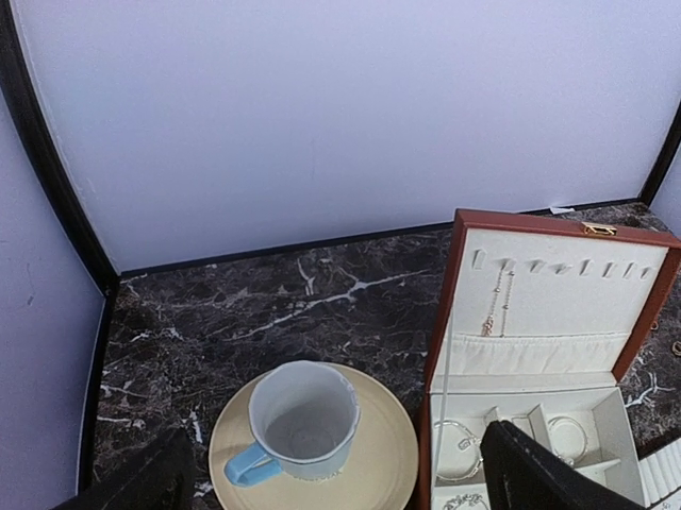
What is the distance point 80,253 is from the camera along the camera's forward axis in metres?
0.462

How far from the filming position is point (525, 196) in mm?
605

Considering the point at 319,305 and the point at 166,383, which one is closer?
the point at 166,383

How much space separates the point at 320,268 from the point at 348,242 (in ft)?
0.220

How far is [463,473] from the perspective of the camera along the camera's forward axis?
0.300m

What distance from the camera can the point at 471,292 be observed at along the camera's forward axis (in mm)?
282

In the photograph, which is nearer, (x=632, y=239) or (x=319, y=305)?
(x=632, y=239)

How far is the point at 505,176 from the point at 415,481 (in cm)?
49.5

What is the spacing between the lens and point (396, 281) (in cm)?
49.5

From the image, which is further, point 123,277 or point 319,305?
point 123,277

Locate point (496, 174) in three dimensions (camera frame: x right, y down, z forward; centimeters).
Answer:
(27.5, -13.6, 55.8)

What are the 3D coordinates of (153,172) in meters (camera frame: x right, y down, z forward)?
(-0.236, -0.111, 0.437)

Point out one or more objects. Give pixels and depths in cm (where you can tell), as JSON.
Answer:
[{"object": "tan saucer", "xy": [387, 468], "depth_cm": 30.6}, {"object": "bracelet", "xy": [458, 436]}, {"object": "blue mug", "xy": [303, 420], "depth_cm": 31.9}, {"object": "box", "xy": [442, 319], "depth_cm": 28.1}, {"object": "chain", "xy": [495, 302]}]

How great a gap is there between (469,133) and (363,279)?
0.881ft

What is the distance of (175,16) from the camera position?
313 millimetres

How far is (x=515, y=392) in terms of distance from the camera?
0.308 meters

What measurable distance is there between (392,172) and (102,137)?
40.2cm

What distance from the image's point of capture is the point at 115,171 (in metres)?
0.421
